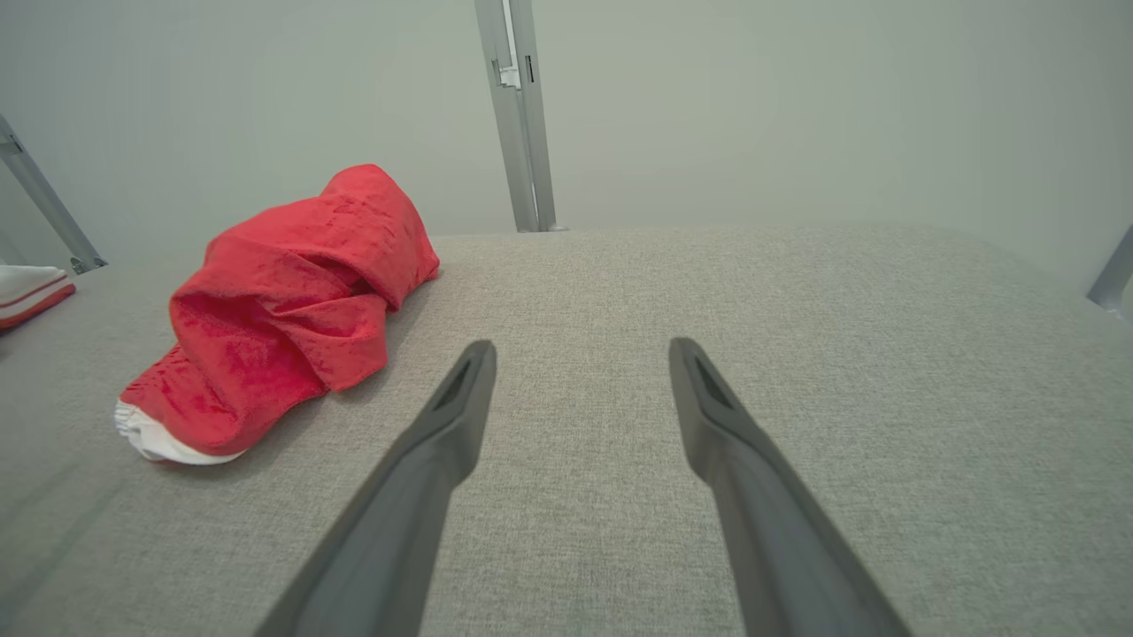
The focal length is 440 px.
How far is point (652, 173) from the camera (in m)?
0.63
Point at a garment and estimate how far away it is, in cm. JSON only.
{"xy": [316, 266], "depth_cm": 24.1}
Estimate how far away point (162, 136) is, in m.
0.70
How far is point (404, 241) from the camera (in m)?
0.30
